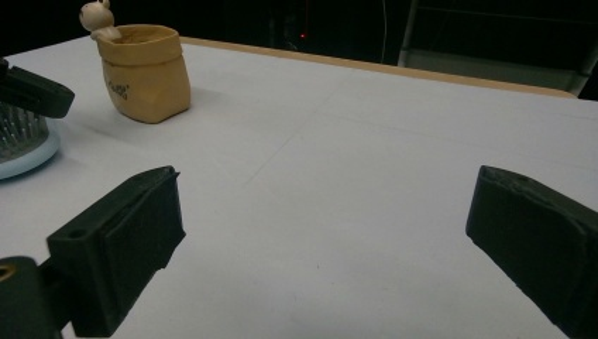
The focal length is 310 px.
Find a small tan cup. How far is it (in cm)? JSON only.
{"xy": [145, 78], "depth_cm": 27.9}
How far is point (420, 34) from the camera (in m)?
1.56
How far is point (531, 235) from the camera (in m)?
0.07
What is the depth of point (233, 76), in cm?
40.5
